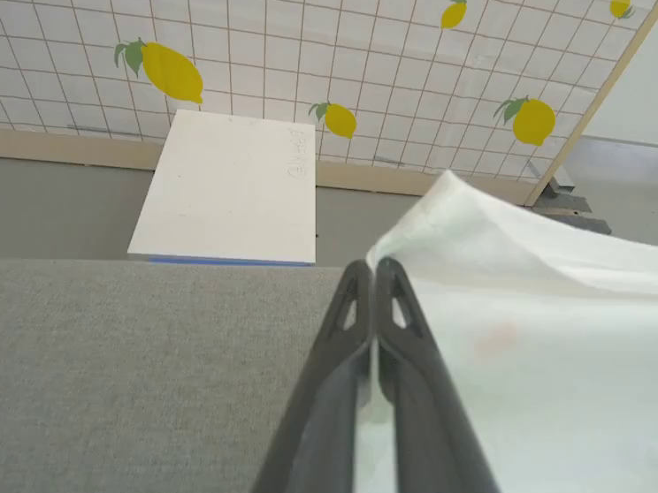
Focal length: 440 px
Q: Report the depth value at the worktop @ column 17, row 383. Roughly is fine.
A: It's roughly 0.22m from the lens.
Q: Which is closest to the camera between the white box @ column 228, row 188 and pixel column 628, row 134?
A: The white box @ column 228, row 188 is the nearer one.
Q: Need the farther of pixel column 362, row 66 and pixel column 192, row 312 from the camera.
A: I'd go with pixel column 362, row 66.
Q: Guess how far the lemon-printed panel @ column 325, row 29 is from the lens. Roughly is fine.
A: 0.62m from the camera.
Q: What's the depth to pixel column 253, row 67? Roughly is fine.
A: It's 0.66m away.
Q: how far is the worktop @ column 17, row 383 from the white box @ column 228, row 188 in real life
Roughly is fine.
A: approx 0.44m
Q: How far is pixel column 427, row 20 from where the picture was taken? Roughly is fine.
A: 0.61m.
